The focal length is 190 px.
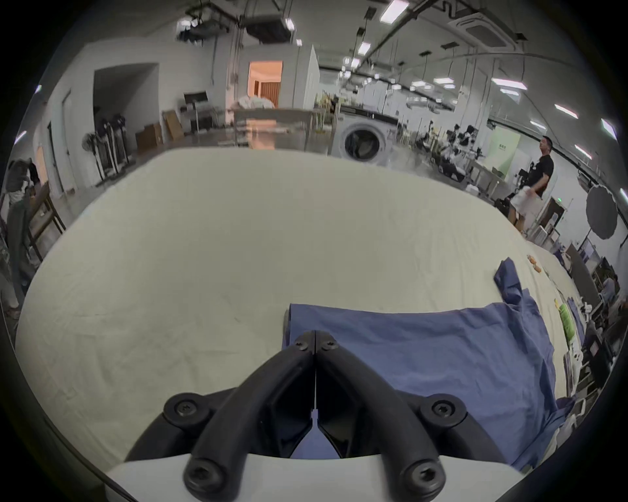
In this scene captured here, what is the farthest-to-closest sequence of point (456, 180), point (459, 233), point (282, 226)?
point (456, 180), point (459, 233), point (282, 226)

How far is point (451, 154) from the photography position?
3454mm

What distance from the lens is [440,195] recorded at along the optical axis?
0.599 m

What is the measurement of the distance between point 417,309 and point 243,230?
298mm

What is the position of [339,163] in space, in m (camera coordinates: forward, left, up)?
(0.641, -0.094, 0.328)

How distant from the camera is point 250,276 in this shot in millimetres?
234

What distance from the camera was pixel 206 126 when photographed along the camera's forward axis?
392.9 centimetres

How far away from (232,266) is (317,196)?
257mm

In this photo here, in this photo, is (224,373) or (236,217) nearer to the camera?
(224,373)

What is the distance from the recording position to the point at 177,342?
151 millimetres

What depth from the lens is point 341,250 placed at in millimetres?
295

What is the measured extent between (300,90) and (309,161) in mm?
6148

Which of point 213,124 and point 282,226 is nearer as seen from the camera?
point 282,226

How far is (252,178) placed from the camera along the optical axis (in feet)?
1.471

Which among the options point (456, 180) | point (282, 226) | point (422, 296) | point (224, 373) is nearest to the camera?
point (224, 373)

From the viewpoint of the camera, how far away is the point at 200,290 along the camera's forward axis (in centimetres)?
20.4

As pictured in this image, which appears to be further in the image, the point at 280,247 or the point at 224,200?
the point at 224,200

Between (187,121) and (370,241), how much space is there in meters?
6.140

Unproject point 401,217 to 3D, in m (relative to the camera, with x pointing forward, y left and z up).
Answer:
(0.406, -0.207, 0.081)

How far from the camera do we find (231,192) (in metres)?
0.384

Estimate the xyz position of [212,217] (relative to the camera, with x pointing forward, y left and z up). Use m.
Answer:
(0.310, 0.192, 0.064)

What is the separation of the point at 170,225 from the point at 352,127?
1714mm

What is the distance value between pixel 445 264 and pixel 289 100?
6.654 metres
